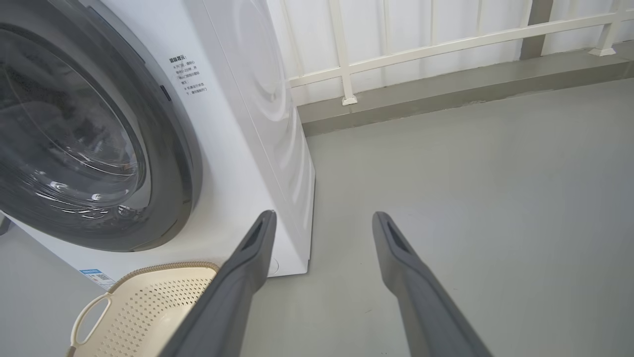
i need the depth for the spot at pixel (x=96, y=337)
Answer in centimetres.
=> 45.1
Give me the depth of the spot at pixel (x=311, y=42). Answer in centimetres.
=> 100.6
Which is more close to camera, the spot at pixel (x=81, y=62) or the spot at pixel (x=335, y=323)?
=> spot at pixel (x=81, y=62)
